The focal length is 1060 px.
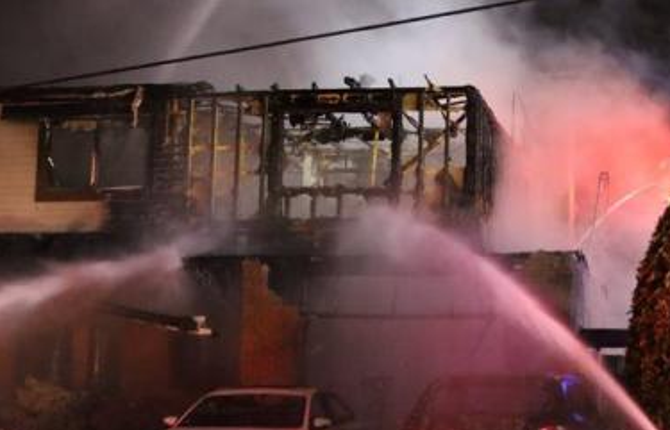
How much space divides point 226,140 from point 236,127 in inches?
24.5

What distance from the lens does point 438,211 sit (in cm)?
2048

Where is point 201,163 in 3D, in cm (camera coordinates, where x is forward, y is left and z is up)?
(2203, 277, 107)

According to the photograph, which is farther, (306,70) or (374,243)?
(306,70)

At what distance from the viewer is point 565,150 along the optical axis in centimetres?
3123

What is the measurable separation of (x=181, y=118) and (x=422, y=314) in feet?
21.3

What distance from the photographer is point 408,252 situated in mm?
19645

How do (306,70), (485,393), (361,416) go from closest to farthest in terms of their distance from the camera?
1. (485,393)
2. (361,416)
3. (306,70)

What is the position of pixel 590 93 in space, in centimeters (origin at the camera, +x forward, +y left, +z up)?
(3222, -782, 372)

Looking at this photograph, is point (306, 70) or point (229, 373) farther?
point (306, 70)

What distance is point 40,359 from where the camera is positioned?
68.7ft

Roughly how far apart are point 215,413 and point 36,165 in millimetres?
11795

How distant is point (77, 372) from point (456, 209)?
8.10 meters

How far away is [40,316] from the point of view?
20888 millimetres

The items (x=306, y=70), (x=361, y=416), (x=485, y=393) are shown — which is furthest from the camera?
(x=306, y=70)

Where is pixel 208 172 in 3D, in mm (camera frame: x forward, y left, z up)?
(21739, 2593, 875)

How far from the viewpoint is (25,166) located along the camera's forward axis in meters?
22.8

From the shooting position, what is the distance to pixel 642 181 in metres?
32.2

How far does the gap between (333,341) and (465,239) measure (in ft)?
12.3

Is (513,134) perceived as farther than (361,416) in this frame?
Yes

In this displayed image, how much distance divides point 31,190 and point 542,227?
41.4 feet

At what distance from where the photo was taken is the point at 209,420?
12.3 metres

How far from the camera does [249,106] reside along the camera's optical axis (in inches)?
851
